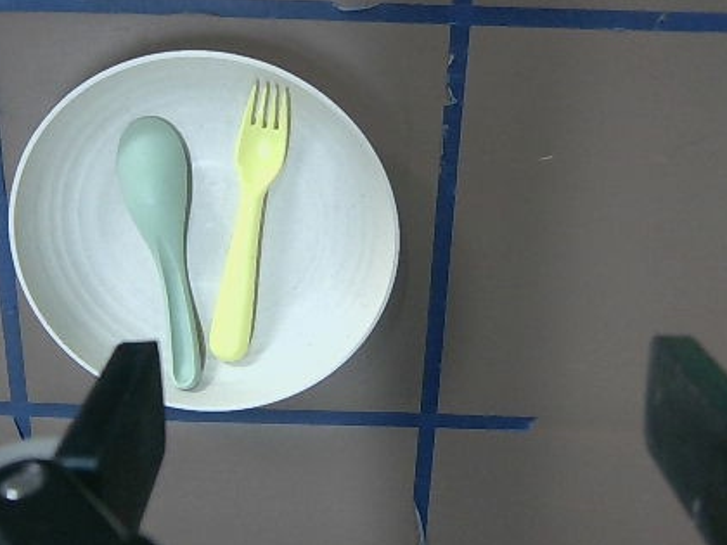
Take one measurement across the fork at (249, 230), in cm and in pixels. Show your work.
True size ≈ 15.5 cm
Endpoints: (231, 361), (270, 84)
Size in pixels = √((270 − 231)² + (361 − 84)²) = 280 px
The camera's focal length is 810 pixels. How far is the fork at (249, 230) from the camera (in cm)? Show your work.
Depth = focal length × true size ÷ size in pixels = 810 × 15.5 ÷ 280 = 44.8 cm
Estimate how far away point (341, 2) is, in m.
0.401
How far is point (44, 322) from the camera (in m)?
0.424
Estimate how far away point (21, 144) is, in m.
0.424
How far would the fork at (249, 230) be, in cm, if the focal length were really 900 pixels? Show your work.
Depth = focal length × true size ÷ size in pixels = 900 × 15.5 ÷ 280 = 49.8 cm
